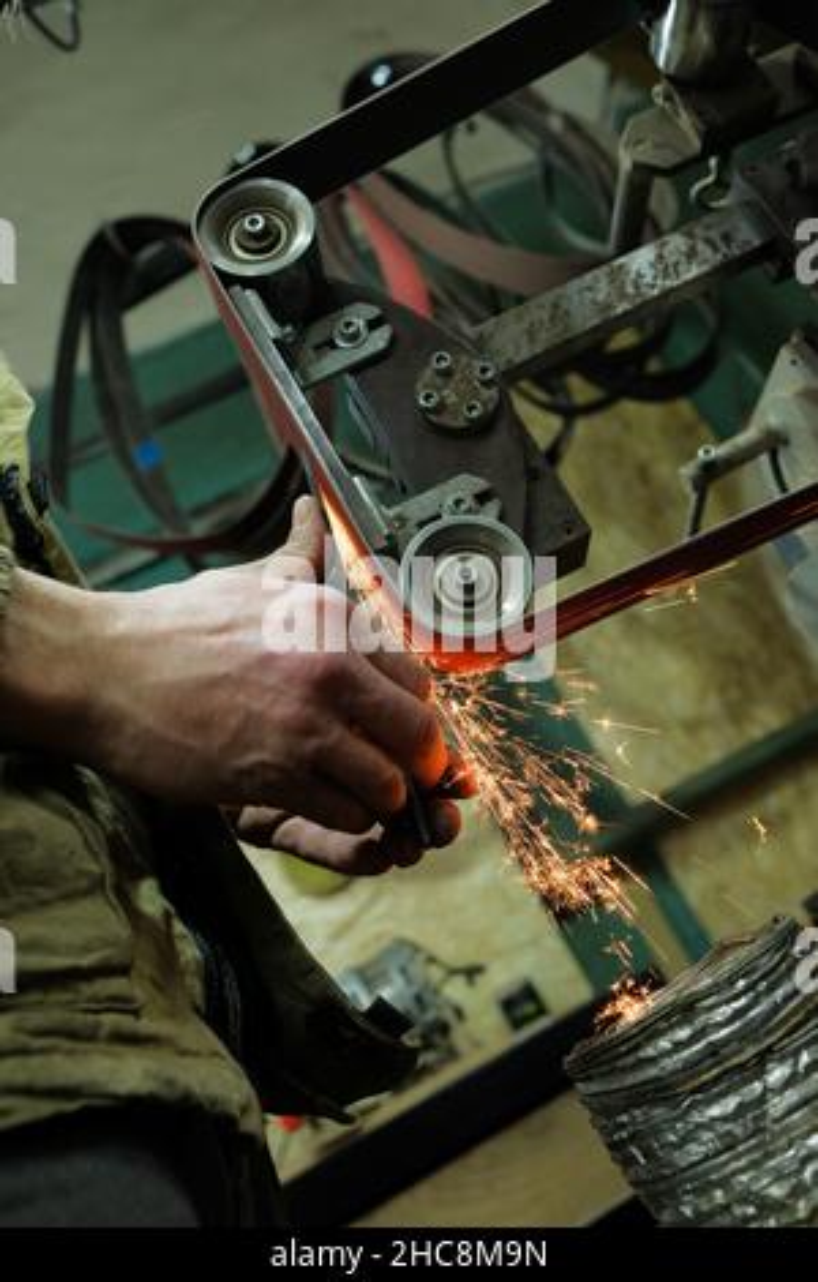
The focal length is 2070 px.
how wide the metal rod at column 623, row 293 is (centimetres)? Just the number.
3.0

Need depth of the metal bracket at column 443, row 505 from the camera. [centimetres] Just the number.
86.6

